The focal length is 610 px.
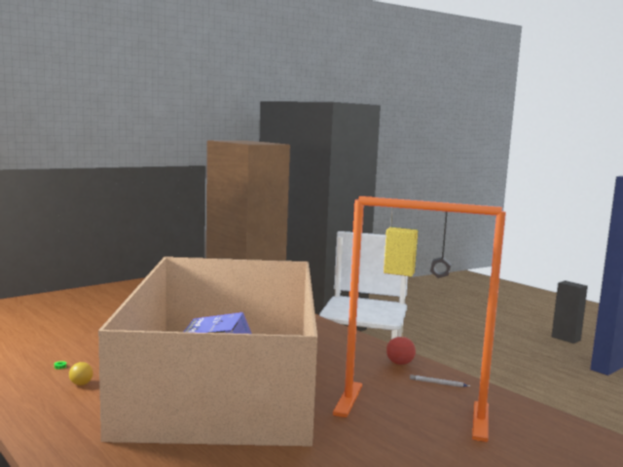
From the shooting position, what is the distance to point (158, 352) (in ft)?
3.717

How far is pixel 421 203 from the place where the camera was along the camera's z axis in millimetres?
1247

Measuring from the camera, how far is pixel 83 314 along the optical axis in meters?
1.873

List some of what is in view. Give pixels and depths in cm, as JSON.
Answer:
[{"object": "pen", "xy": [438, 381], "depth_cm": 148.0}, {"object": "ball", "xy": [81, 374], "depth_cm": 137.0}, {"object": "sponge", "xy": [400, 251], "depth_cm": 124.3}]

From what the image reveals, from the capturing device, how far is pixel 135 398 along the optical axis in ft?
3.767

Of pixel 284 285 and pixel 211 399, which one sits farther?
pixel 284 285

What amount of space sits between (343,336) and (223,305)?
356 mm

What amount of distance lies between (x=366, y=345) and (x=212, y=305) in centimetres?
44.7

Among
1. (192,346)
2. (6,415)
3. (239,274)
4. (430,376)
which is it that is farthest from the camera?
(239,274)

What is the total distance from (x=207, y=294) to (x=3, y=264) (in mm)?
743

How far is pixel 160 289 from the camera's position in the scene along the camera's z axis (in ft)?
5.380

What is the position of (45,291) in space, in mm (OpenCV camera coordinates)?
(-899, 196, 2078)

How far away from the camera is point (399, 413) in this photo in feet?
4.354

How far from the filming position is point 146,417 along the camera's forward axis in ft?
3.793

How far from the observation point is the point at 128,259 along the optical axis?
226.1 cm

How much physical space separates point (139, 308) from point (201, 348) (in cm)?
34.2

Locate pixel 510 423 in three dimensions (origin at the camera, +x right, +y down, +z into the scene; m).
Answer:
(0.421, 0.402, 1.301)

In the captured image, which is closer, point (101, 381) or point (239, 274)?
point (101, 381)
